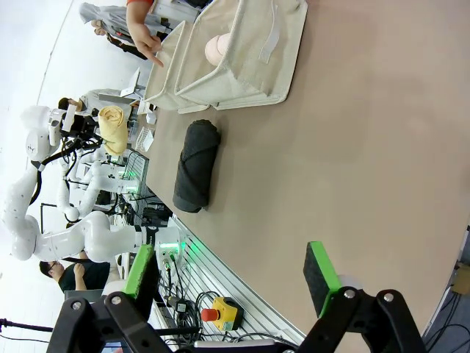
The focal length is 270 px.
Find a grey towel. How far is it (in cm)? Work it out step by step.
Pixel: (195, 166)
Endpoints: (188, 211), (205, 120)
Size in pixels = sqrt((205 - 188)**2 + (211 - 120)**2) = 93 px
Physical size ~ 21.0 cm
Distance = focal length * physical size / size in pixels = 270 * 21.0 / 93 = 61.0 cm
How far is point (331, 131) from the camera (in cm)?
34.4
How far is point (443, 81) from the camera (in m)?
0.21
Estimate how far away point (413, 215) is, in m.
0.23
